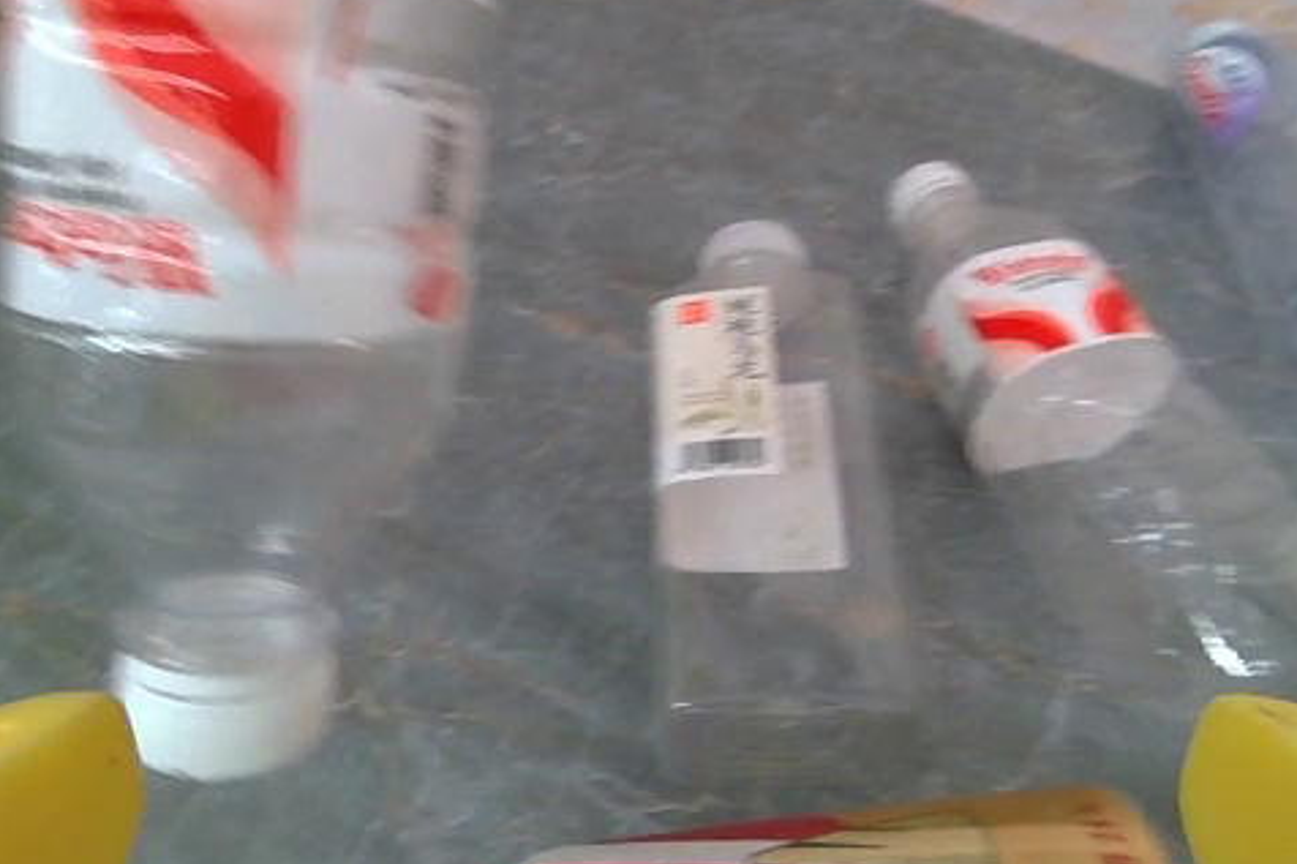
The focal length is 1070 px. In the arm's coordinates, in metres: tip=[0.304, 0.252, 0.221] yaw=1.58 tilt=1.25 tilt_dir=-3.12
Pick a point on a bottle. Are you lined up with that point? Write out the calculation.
Bottle: pixel (786, 666)
Going straight down, the gripper lands: below the picture
Error right in the picture ≈ 0.031 m
Error up in the picture ≈ 0.119 m
Picture right, in the arm's axes = (cos(yaw), sin(yaw)) = (cos(1.58), sin(1.58)) = (-0.009, 1.000)
Picture up, in the arm's axes = (-sin(yaw), cos(yaw)) = (-1.000, -0.009)
Move = error right × picture right + error up × picture up = 0.031 × (-0.009, 1.000) + 0.119 × (-1.000, -0.009) = (-0.119, 0.030) m
Goal = tip + move = (0.304, 0.252) + (-0.119, 0.030) = (0.185, 0.282) m
Distance to move = √((-0.119)² + 0.030²) = 0.123 m
Lined up (within 0.02 m)? 0.123 ≥ 0.02, so no
